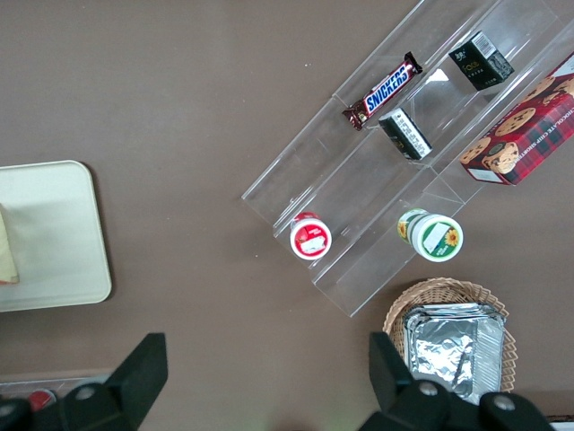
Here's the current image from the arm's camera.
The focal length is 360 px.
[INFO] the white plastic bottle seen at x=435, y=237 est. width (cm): 4.8
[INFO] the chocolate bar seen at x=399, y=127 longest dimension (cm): 7.0
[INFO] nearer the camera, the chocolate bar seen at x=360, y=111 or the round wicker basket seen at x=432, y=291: chocolate bar
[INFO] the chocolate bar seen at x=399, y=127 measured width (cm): 3.6
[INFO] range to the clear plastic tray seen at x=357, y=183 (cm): 62.2
